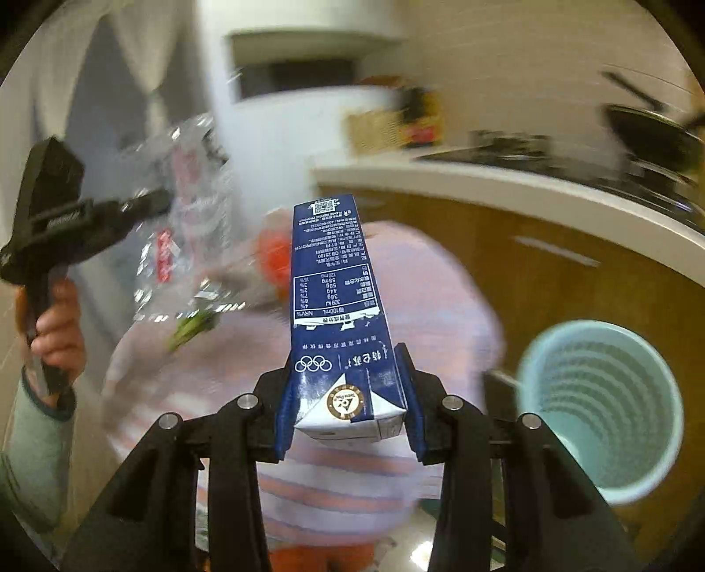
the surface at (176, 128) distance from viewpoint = 15cm
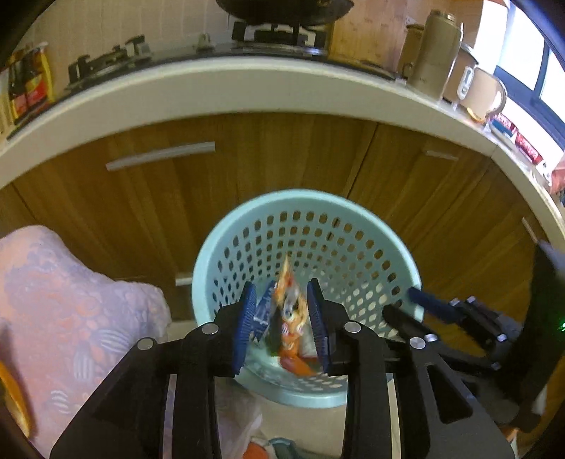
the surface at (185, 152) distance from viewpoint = 22cm
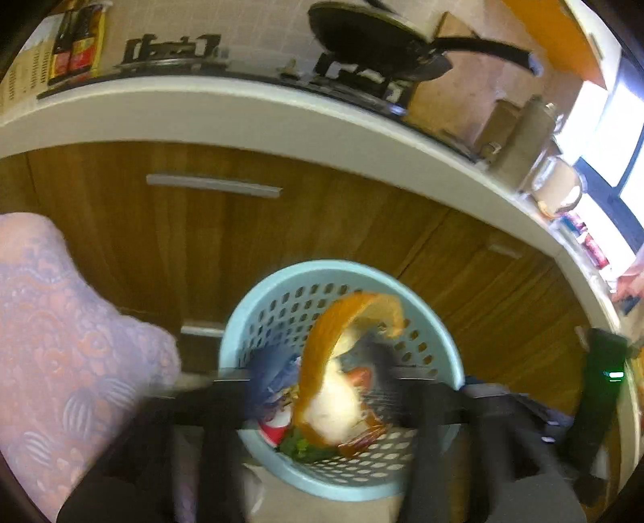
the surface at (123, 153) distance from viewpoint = 17cm
